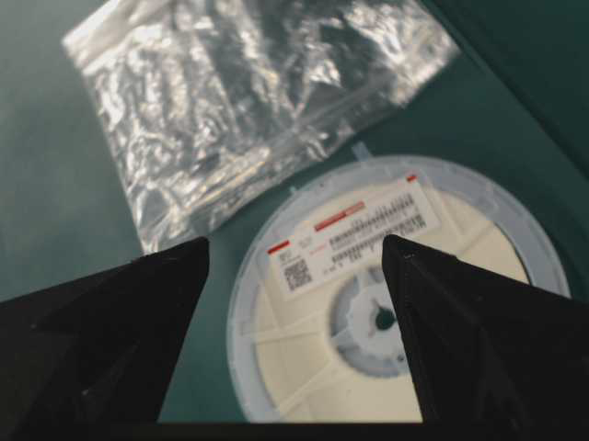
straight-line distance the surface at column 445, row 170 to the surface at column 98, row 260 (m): 0.230
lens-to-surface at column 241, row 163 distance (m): 0.371
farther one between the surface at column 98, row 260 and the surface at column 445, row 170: surface at column 98, row 260
